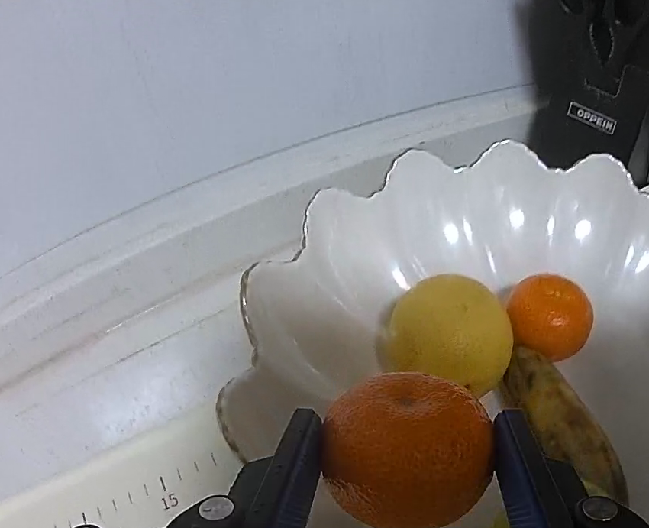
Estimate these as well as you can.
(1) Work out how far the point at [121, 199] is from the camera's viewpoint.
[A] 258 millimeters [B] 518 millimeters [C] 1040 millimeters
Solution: [A]
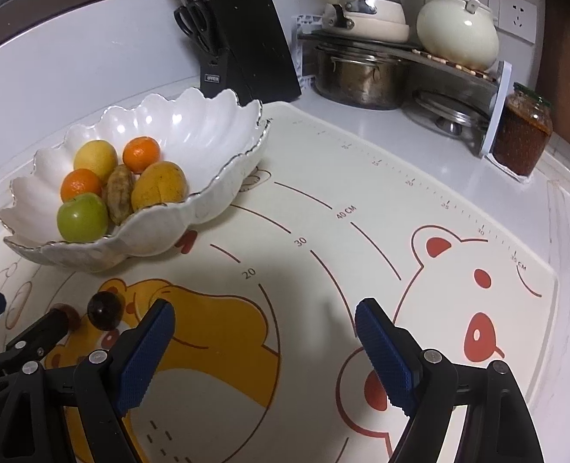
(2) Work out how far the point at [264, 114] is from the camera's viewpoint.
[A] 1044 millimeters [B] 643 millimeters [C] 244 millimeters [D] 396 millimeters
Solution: [D]
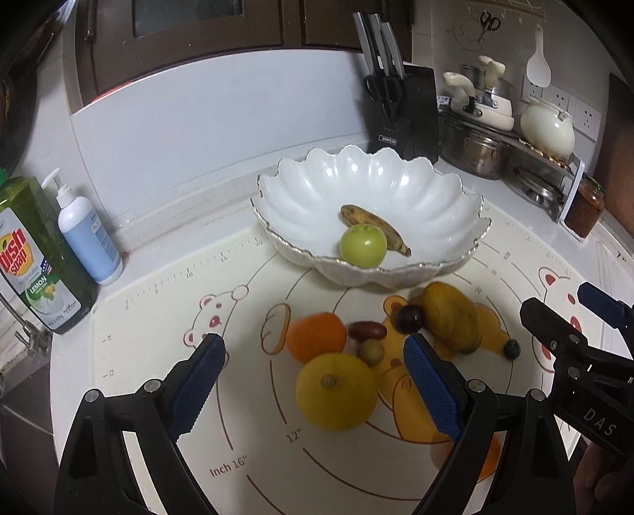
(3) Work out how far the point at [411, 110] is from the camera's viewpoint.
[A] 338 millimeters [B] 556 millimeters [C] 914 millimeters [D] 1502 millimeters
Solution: [A]
